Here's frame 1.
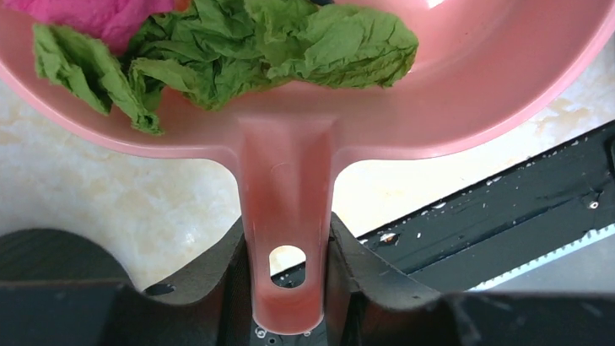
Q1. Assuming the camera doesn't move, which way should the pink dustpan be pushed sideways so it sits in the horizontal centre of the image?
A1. left

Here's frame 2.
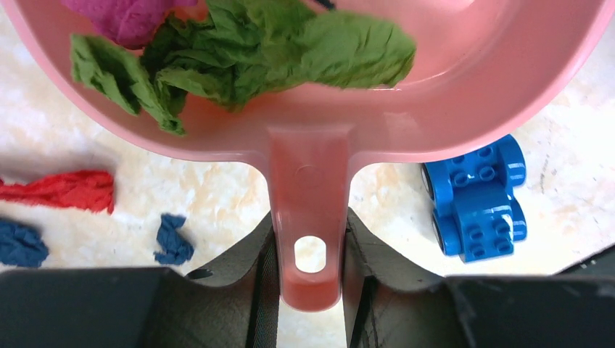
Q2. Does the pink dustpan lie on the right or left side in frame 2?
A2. right

